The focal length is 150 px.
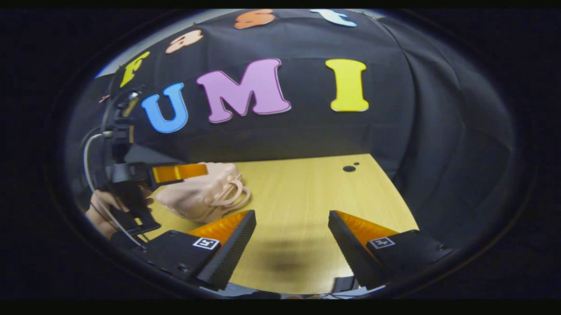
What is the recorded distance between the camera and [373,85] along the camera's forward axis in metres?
0.399

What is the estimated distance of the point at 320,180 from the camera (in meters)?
0.546

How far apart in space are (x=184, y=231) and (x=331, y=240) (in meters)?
0.486

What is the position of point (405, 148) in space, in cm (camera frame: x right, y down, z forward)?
(66.8, -6.9, 53.2)

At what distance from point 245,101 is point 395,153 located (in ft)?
2.583

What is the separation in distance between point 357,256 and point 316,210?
37.2cm

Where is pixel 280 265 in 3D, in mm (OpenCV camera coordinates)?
(-5, 285, 239)

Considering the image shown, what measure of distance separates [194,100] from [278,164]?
1.758 feet

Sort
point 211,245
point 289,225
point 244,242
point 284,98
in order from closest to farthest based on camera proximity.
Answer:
point 211,245, point 244,242, point 289,225, point 284,98

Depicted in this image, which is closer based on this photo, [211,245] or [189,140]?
[211,245]

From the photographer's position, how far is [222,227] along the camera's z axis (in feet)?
0.331

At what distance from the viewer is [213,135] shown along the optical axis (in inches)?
24.68

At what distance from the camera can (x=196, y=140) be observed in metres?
0.644

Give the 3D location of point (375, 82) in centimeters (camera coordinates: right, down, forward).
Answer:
(36.9, -35.5, 38.7)

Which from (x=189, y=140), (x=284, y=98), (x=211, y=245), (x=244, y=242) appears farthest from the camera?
(x=189, y=140)

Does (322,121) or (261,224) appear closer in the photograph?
(261,224)

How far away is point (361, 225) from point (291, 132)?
21.15 inches

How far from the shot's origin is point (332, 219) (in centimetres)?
12.5

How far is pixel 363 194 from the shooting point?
0.423m

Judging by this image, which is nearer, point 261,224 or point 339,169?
point 261,224

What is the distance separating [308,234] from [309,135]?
44.1 centimetres

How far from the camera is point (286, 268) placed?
228 mm

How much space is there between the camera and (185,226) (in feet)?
1.230
